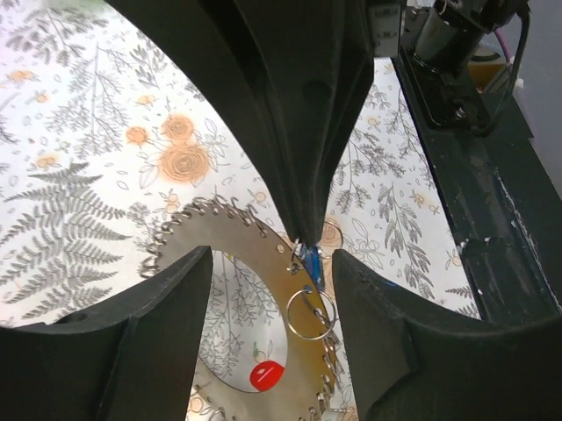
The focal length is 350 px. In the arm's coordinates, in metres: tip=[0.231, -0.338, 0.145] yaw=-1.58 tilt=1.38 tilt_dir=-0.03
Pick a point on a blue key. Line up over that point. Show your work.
Blue key: pixel (310, 264)
Going straight down, the gripper lands at: (268, 270)
Offset right in the image ≈ 0.018 m
Offset up in the image ≈ -0.001 m
Image right, in the arm's axes = (cos(yaw), sin(yaw)) = (cos(-1.58), sin(-1.58)) = (-0.009, -1.000)
Image up, in the arm's axes = (-sin(yaw), cos(yaw)) = (1.000, -0.009)
Move = offset right * image right + offset up * image up = 0.018 * (-0.009, -1.000) + (-0.001) * (1.000, -0.009) = (-0.001, -0.018) m
Target = tip + move = (0.231, -0.338) + (-0.001, -0.018) = (0.230, -0.356) m
Distance to move = sqrt((-0.001)^2 + (-0.018)^2) = 0.018 m
Lined up before moving (within 0.02 m)? 0.018 < 0.02, so yes
